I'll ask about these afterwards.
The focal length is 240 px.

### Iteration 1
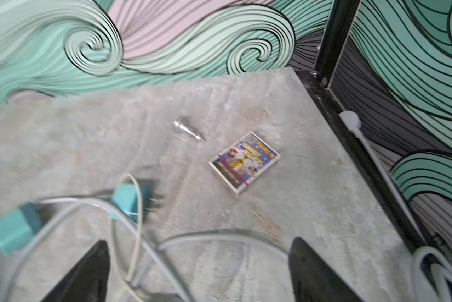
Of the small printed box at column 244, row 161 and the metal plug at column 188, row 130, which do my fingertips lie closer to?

The small printed box


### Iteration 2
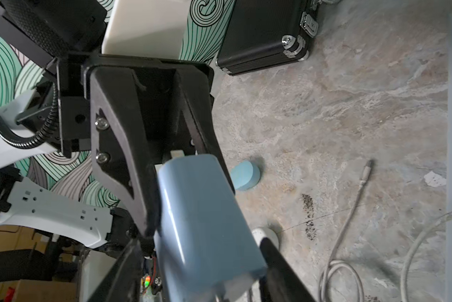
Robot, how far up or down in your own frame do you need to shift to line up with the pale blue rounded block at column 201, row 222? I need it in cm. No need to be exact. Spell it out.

Two centimetres up

